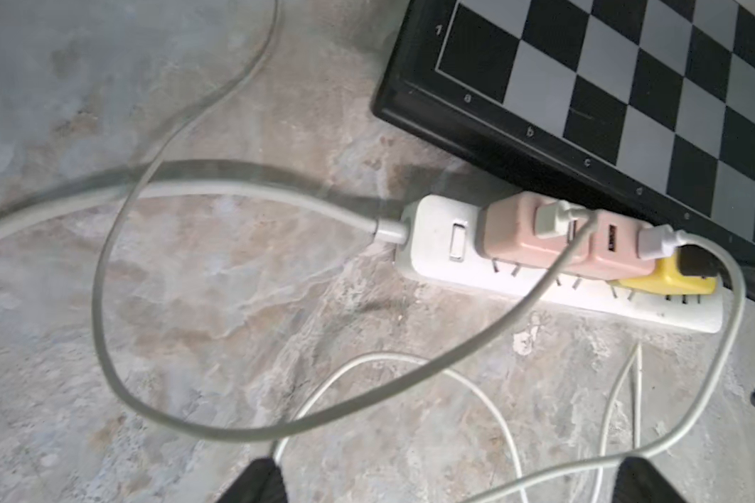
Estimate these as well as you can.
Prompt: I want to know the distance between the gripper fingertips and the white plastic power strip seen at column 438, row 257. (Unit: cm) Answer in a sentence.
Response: The white plastic power strip seen at column 438, row 257 is located 15.0 cm from the end effector's fingertips.

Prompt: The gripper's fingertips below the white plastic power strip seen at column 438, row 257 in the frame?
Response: Yes.

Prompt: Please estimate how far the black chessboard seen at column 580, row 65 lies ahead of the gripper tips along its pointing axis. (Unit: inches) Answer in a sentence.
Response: The fingertips would come level with the black chessboard seen at column 580, row 65 after a forward move of 8.9 in.

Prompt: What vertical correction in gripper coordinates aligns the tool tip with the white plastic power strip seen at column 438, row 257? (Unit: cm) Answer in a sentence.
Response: For the arm to point straight at the white plastic power strip seen at column 438, row 257, its up/down shift in the gripper frame is 4.2 cm down.

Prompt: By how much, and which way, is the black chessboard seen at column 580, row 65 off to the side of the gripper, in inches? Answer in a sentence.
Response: In the left-right direction, the black chessboard seen at column 580, row 65 is displaced from the claw by 3.1 in right.

